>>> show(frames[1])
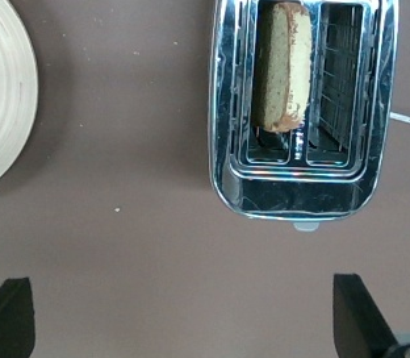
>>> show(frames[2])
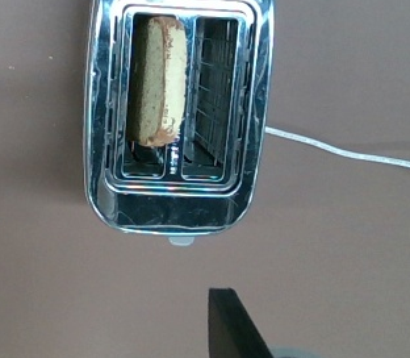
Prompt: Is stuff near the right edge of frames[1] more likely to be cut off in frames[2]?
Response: no

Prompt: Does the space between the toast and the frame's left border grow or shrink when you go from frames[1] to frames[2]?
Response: shrink

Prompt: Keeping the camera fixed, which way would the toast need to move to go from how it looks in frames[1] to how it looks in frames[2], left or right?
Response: left

